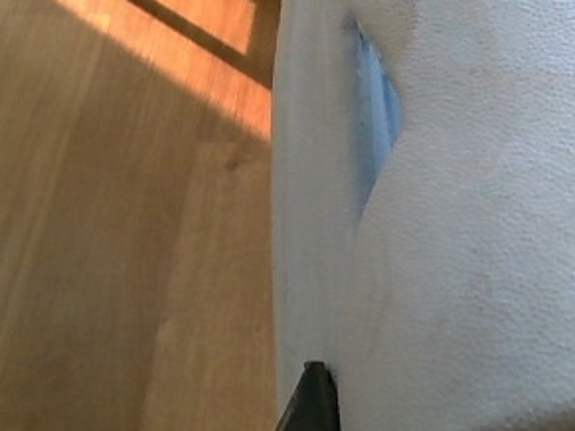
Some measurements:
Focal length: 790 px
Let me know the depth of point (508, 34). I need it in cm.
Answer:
7.7cm
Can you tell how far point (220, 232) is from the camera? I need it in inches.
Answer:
24.2in
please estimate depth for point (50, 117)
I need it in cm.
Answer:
68.0cm
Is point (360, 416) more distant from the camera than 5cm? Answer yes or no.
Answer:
yes
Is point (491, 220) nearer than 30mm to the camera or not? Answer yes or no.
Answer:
no
